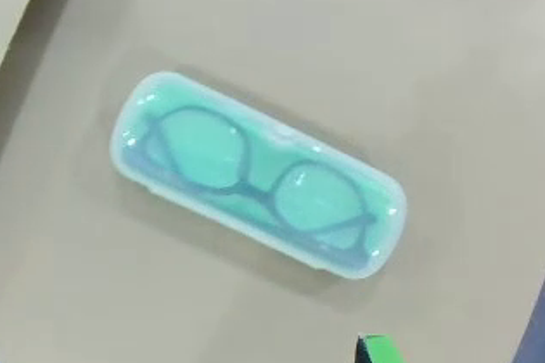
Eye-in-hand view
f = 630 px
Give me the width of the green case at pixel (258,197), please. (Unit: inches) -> A grasp on the green case at pixel (258,197) requires a jaw opening of about 2.5 inches.
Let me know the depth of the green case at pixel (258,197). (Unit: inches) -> Measured from the camera, the green case at pixel (258,197) is 12.9 inches away.
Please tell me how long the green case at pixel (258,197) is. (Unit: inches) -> From one end to the other, the green case at pixel (258,197) is roughly 6.4 inches.
